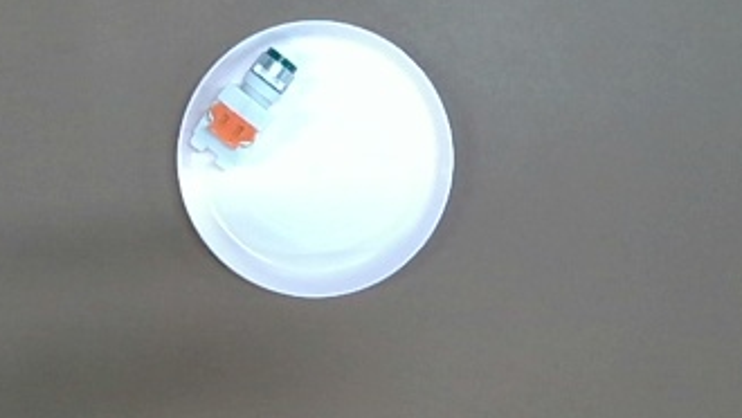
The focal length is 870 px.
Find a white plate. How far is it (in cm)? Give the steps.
Location: (336, 194)
Endpoints: (178, 158), (453, 158)
Apparent span = 453 - 178 = 275 px
Actual span ~ 18.4 cm
Depth = focal length * actual span / apparent span = 870 * 18.4 / 275 = 58.2 cm
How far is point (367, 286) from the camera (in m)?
0.61
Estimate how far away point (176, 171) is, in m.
0.60
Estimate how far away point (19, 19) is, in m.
0.58
